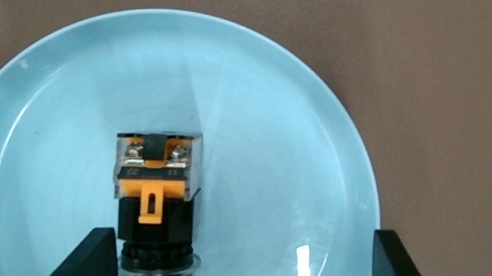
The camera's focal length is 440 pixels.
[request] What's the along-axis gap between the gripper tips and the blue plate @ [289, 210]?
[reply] Estimated 3.4 centimetres.
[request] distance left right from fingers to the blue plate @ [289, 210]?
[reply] 1.8 centimetres to the right or so.
